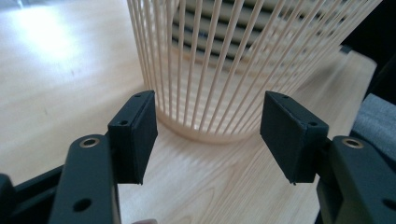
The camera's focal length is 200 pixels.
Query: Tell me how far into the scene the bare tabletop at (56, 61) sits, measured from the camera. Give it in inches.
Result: Its depth is about 12.4 in.
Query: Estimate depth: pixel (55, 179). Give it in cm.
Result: 6.9 cm or so.
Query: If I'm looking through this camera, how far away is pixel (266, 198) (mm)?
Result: The camera is 224 mm from pixel (266, 198).
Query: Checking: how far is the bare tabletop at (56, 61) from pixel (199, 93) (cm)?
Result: It comes to 25.9 cm.
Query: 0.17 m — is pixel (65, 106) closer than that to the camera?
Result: No
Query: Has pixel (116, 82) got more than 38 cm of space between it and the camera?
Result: No
